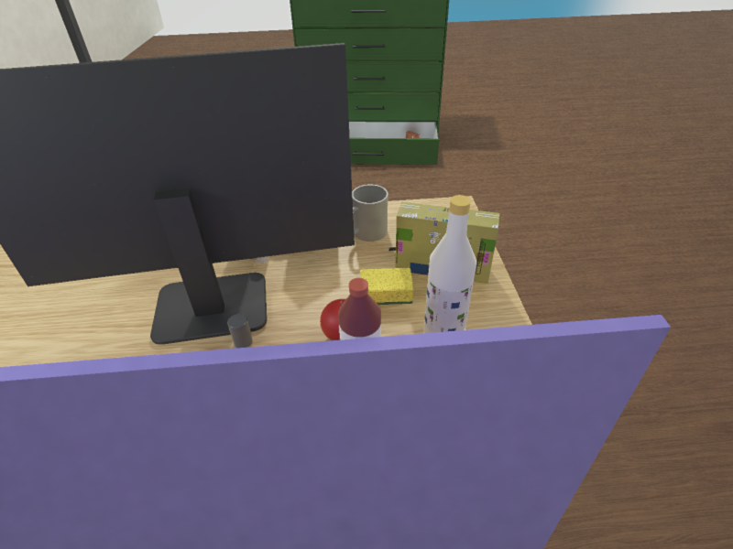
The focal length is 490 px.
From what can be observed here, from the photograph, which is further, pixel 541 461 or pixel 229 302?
pixel 229 302

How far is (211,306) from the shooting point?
95.0 cm

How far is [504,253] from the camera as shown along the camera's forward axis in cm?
214.2

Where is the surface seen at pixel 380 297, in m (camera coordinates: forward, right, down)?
(0.974, 0.028, 0.047)

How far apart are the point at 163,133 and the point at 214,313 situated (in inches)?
14.43

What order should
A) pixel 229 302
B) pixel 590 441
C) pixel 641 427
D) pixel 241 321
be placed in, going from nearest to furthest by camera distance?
pixel 590 441 < pixel 241 321 < pixel 229 302 < pixel 641 427

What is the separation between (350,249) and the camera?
1128 millimetres

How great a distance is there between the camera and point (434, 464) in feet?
2.366

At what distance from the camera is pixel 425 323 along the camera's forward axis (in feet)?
2.915

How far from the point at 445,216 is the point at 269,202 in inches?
13.63

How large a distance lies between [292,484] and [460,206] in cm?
48.1

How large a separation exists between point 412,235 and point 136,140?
52.6 centimetres

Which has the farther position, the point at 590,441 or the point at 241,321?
the point at 241,321

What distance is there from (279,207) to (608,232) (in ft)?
6.158

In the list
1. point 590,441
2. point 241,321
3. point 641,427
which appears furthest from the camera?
point 641,427

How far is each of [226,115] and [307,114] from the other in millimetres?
122

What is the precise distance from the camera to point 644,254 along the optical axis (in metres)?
2.119

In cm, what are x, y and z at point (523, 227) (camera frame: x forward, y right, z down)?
(228.8, 73.9, -22.2)

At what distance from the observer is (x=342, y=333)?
0.781 m

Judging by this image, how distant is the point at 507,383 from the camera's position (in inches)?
23.71

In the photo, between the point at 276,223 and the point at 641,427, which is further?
the point at 641,427

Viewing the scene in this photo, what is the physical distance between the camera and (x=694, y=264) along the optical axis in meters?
2.062

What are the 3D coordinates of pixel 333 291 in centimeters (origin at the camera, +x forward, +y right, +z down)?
(102.1, -7.0, 3.6)
